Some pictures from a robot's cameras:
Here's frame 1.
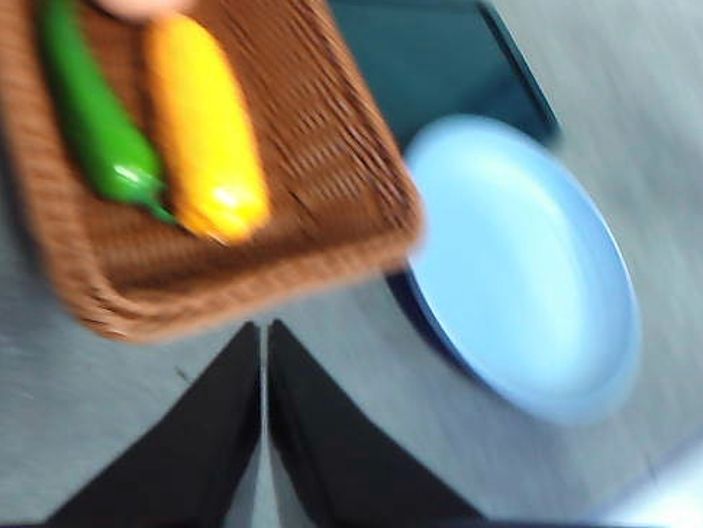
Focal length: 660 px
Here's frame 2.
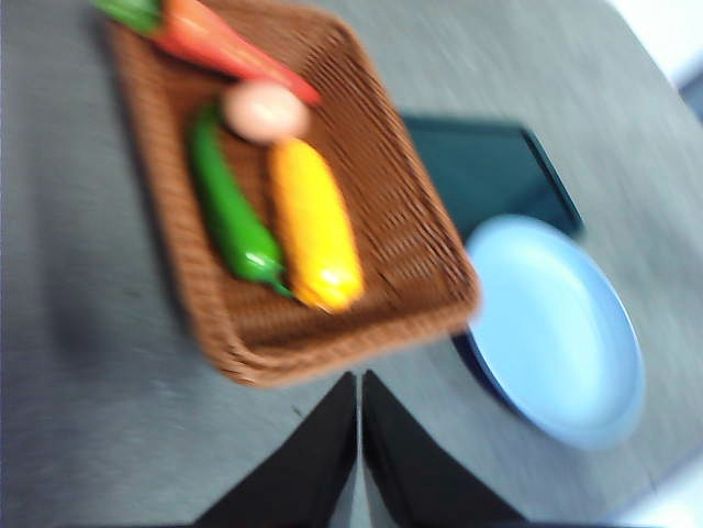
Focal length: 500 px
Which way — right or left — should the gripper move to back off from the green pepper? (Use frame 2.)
right

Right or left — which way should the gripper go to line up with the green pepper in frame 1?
left

